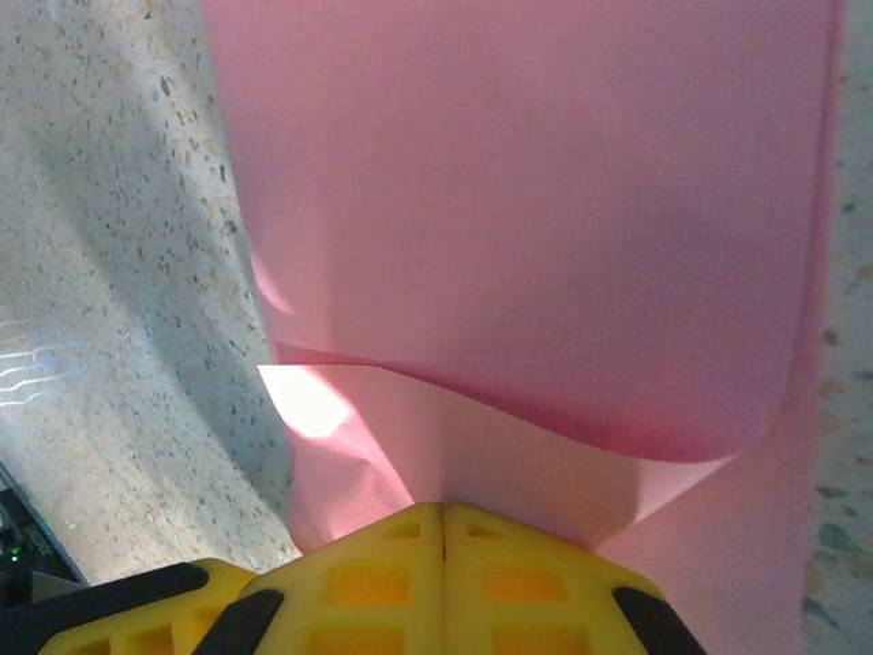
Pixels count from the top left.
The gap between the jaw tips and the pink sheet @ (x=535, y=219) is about 5.6 centimeters.
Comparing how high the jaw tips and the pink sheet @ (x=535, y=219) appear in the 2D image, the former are lower.
